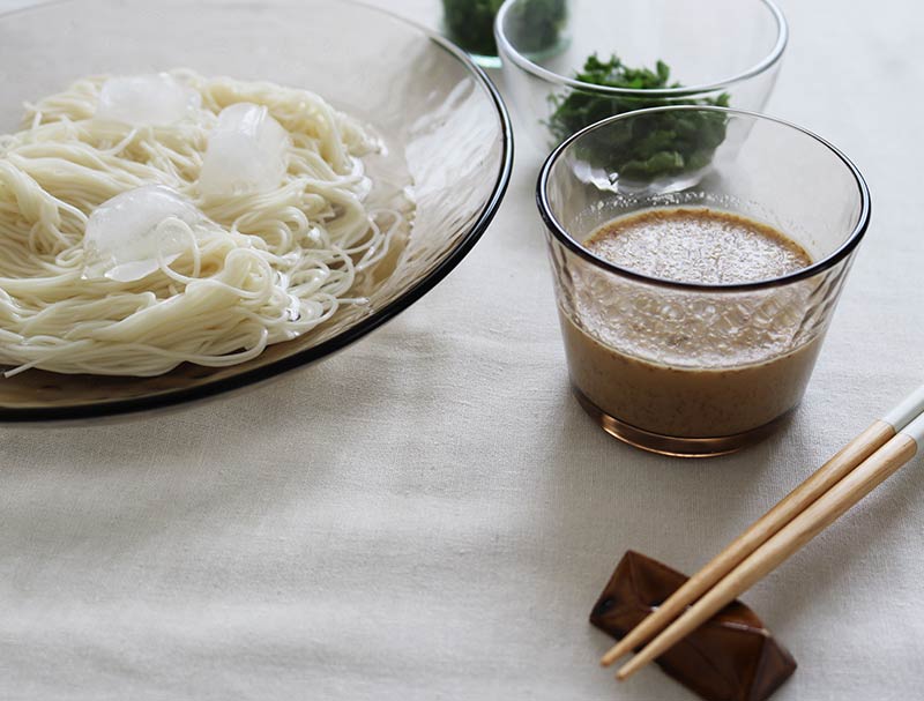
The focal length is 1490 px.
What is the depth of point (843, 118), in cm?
59.0
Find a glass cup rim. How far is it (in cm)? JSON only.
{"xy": [691, 285], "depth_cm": 37.3}
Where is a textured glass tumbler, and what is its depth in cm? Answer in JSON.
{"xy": [690, 326], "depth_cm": 39.4}
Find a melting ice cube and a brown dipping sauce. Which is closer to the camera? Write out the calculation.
Melting ice cube: at (136, 232), depth ~ 44.8 cm
Brown dipping sauce: at (687, 328), depth ~ 39.5 cm
Comparison: 39.5 < 44.8
Answer: brown dipping sauce
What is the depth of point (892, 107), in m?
0.594
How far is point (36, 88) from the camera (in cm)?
56.1
